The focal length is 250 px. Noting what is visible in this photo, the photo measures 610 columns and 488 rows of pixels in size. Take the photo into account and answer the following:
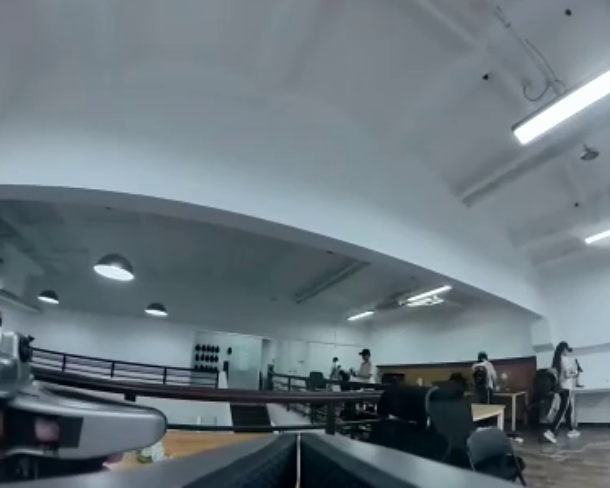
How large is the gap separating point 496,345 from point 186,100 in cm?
578.9

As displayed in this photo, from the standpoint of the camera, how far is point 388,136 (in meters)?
2.74

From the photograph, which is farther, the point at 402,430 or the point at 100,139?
the point at 100,139

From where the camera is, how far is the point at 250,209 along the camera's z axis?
1.78 m

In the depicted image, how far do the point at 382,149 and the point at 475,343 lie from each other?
401.0 centimetres

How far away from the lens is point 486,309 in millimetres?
4146

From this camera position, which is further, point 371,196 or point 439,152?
point 439,152

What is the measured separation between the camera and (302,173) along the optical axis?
2.15 m

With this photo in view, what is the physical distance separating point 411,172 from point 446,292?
3.08 metres

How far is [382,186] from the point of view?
8.244 feet

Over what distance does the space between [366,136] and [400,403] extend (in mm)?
2713

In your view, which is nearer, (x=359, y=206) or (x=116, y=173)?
(x=116, y=173)

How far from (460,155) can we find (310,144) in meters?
1.81

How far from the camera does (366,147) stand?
8.799ft

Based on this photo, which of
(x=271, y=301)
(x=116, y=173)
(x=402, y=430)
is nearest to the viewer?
(x=402, y=430)

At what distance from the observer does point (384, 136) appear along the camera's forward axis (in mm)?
2742

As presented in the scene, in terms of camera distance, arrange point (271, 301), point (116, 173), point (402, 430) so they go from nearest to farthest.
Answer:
point (402, 430), point (116, 173), point (271, 301)

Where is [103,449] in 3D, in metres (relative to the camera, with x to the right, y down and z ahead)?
(-0.130, 0.120, 0.091)

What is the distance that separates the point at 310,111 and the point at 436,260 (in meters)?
2.00

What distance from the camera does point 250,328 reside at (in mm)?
4861

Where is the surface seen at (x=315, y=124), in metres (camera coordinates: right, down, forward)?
(0.109, -1.219, 2.519)

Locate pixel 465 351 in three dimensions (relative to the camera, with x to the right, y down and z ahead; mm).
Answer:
(3257, 1970, 4088)

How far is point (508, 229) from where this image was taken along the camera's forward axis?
10.944 ft
